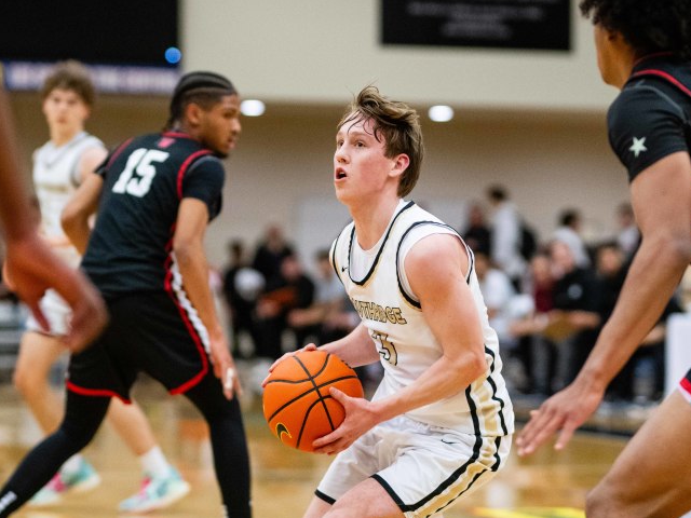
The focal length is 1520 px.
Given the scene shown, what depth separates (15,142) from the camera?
7.65 ft

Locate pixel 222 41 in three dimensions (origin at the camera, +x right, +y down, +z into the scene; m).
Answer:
(-1.67, -2.96, 21.07)

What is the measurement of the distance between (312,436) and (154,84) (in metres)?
16.7

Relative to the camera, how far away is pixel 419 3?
21244 millimetres

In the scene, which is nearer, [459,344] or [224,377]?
[459,344]

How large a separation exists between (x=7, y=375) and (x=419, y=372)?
55.7ft

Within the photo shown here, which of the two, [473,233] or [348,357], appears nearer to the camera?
[348,357]

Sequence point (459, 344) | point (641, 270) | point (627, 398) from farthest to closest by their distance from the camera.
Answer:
point (627, 398), point (459, 344), point (641, 270)

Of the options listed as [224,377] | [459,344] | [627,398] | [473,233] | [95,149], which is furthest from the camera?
[473,233]

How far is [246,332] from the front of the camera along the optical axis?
21.1m

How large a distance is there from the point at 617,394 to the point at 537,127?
30.0ft

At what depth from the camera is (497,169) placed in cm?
2435

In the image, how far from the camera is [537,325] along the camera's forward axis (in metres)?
16.3

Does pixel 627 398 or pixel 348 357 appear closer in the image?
pixel 348 357

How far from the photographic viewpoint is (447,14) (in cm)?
2130

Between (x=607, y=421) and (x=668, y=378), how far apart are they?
75cm

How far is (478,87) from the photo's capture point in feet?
70.5

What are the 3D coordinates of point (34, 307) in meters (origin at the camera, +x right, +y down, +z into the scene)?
(-0.51, 0.08, 2.55)

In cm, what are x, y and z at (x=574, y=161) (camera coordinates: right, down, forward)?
(369, -157, 2447)

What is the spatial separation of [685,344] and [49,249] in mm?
12323

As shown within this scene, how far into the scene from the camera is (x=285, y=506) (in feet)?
27.8

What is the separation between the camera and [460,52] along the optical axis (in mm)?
21390

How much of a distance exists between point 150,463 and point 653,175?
17.1 feet
